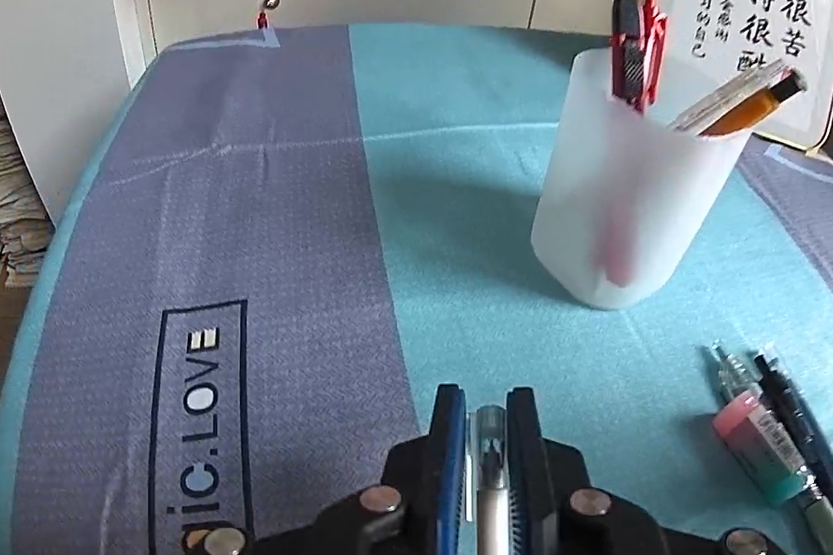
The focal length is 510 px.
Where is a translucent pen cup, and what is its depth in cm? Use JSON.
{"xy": [629, 194], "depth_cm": 18.0}
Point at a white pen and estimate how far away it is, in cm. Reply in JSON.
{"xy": [491, 497], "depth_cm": 11.3}
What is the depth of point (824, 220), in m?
0.32
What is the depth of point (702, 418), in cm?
19.3
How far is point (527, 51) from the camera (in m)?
0.41
